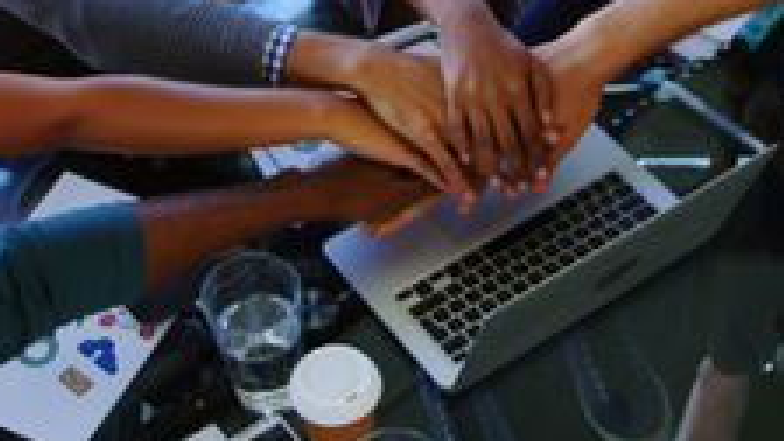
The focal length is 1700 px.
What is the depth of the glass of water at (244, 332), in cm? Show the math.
Edges: (221, 257), (289, 405)
Physical size ≈ 16.9 cm
Size in pixels = √((289 − 221)² + (405 − 257)²) = 163 px
Depth = focal length × physical size ÷ size in pixels = 1700 × 16.9 ÷ 163 = 176.3 cm
